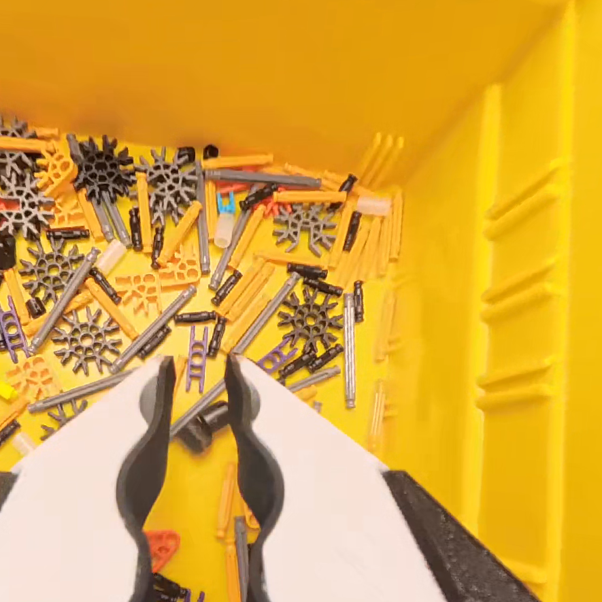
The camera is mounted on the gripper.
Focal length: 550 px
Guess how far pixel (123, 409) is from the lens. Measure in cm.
10.4

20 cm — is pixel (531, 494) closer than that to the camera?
yep

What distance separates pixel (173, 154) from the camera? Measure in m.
0.204

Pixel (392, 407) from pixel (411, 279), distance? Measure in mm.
44

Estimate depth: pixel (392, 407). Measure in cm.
19.2

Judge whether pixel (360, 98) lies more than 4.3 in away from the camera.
yep

